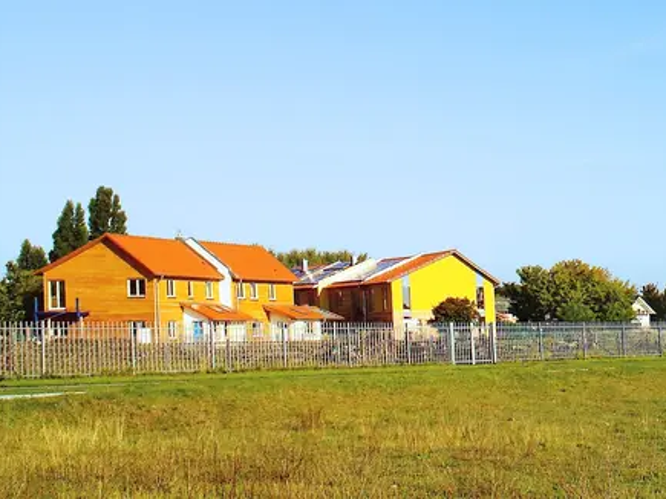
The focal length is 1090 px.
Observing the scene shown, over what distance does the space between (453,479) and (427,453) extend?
296 cm

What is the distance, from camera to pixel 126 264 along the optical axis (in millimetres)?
66410

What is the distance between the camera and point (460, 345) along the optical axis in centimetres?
4449

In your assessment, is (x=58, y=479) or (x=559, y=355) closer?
(x=58, y=479)

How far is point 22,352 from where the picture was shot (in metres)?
33.7

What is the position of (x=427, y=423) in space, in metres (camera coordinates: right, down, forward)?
(1.91, 3.50, 22.03)

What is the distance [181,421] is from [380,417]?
446 centimetres

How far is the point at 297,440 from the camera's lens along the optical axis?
19095 millimetres

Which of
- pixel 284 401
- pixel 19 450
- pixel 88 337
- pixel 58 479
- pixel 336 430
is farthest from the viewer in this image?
pixel 88 337

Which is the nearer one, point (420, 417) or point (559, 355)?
point (420, 417)

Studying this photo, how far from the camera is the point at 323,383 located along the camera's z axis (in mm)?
29235

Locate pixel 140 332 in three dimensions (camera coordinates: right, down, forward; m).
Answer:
(-6.66, 2.88, 37.74)

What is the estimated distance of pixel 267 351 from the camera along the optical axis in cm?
4007

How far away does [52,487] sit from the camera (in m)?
13.4

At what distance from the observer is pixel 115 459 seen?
15767 mm

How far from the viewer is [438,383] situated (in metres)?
31.2

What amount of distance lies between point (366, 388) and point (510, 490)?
15836 millimetres

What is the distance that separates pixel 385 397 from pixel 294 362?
12920mm

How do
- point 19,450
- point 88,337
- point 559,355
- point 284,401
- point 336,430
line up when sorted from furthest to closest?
1. point 559,355
2. point 88,337
3. point 284,401
4. point 336,430
5. point 19,450

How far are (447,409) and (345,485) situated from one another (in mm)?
13246

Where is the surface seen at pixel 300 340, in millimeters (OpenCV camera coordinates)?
(-1212, 3433, 41191)

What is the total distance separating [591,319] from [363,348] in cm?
3755

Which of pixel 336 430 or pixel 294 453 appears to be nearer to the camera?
pixel 294 453
